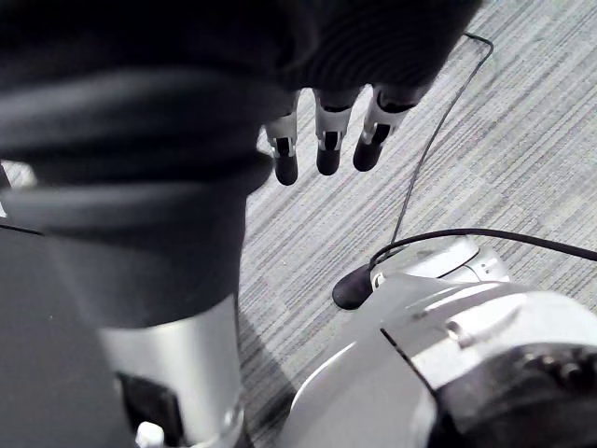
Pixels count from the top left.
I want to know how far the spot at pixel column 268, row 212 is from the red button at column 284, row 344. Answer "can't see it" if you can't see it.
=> can't see it
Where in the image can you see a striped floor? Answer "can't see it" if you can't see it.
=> column 523, row 140
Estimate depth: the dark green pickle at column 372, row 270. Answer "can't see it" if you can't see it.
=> can't see it
